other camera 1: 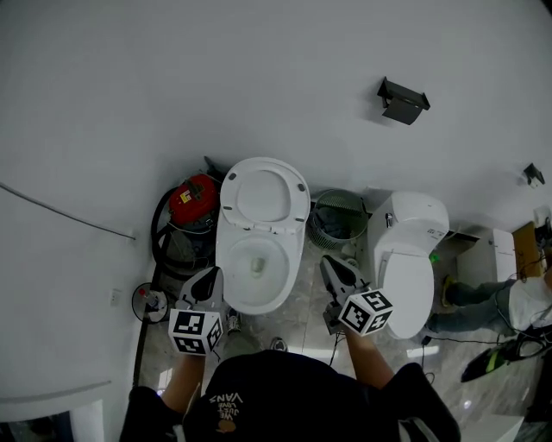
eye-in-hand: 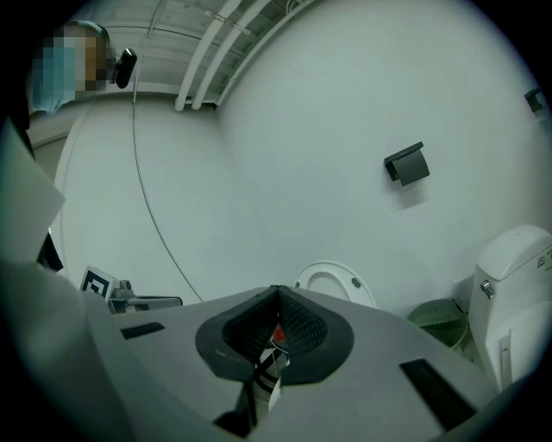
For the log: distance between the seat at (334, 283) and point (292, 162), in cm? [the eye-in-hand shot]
73.6 centimeters.

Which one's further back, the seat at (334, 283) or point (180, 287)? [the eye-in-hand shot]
Point (180, 287).

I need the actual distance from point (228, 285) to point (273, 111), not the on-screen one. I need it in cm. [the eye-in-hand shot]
132.2 centimeters.

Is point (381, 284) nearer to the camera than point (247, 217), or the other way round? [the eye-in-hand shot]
Point (381, 284).

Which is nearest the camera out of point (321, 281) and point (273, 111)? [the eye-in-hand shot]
Point (321, 281).

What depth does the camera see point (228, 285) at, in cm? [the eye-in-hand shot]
85.1 centimeters.

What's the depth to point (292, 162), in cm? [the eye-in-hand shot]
81.7 centimeters.

